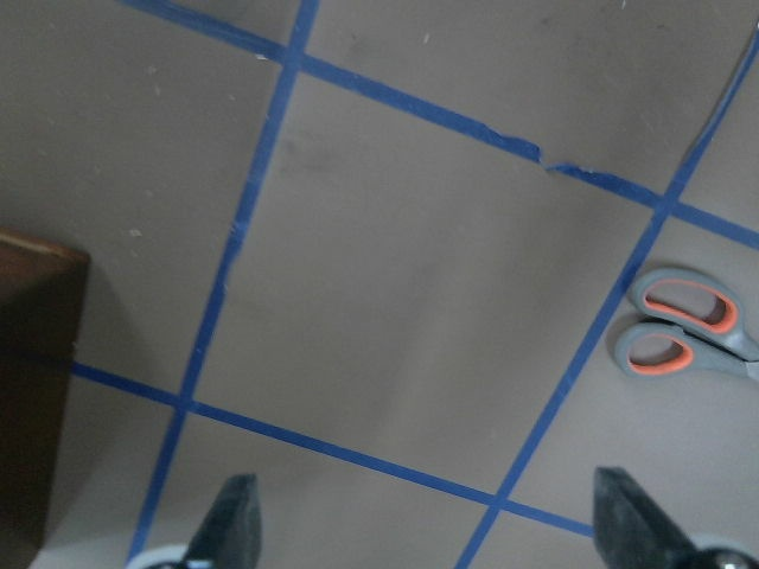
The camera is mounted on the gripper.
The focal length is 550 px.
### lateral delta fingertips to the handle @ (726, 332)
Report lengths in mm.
Right 207mm.

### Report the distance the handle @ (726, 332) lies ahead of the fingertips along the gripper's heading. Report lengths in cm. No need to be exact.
20cm.

